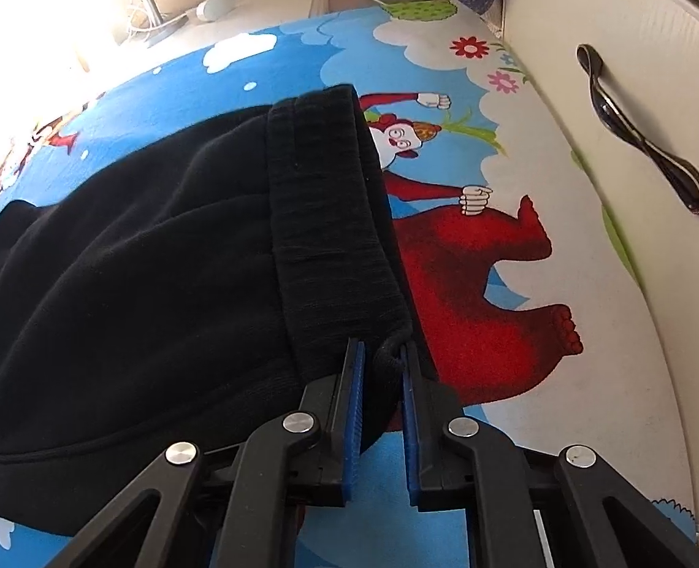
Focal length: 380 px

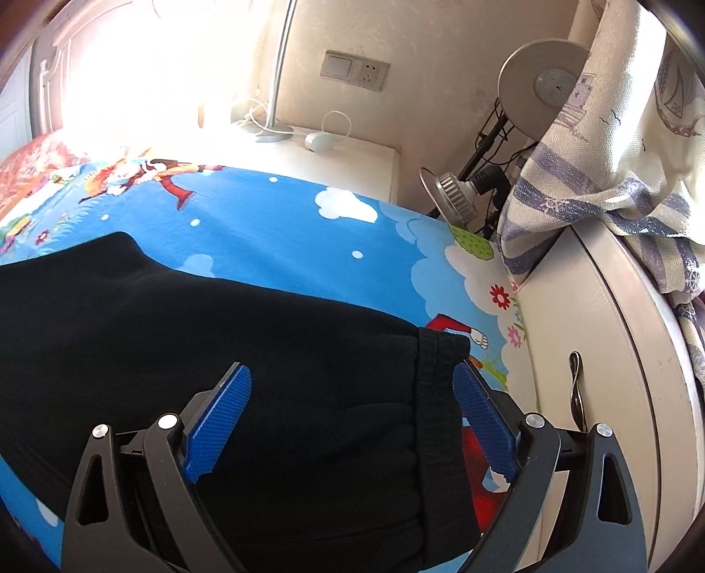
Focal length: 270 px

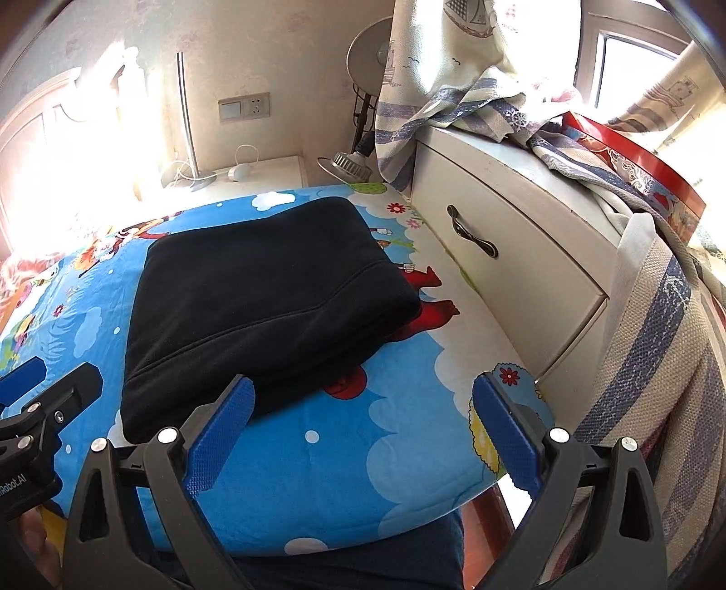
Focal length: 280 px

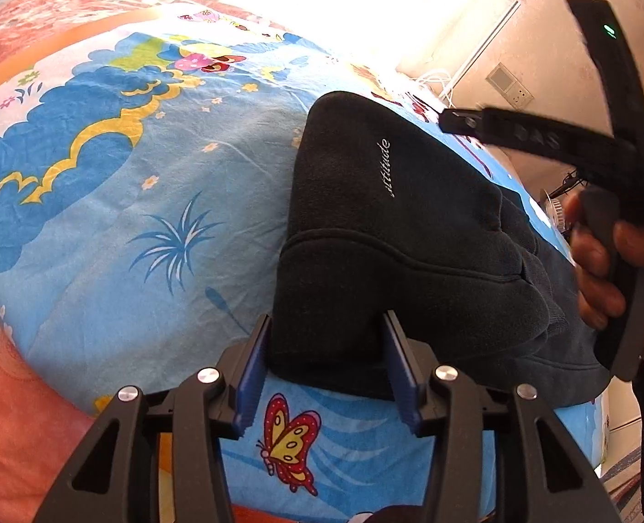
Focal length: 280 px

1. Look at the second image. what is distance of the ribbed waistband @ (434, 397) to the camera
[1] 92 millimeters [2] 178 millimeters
[2] 178 millimeters
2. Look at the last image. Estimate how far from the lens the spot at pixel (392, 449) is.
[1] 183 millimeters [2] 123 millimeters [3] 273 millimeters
[2] 123 millimeters
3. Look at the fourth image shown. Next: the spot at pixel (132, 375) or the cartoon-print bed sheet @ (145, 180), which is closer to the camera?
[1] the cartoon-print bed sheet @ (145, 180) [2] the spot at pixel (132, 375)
[2] the spot at pixel (132, 375)
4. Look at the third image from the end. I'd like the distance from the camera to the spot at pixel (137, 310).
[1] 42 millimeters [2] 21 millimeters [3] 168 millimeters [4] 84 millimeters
[3] 168 millimeters
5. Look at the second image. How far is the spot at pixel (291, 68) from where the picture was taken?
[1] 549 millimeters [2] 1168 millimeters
[1] 549 millimeters
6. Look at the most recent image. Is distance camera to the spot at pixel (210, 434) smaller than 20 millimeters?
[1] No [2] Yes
[1] No
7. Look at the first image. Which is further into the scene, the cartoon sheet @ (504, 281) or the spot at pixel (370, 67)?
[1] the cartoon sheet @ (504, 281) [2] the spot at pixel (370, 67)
[2] the spot at pixel (370, 67)
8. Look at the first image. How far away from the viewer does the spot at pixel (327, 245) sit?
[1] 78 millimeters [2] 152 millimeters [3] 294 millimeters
[2] 152 millimeters
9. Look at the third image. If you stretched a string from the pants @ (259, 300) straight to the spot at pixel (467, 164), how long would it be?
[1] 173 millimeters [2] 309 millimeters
[2] 309 millimeters
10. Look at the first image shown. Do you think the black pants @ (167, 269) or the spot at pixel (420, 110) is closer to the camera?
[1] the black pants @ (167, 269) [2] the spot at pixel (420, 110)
[1] the black pants @ (167, 269)
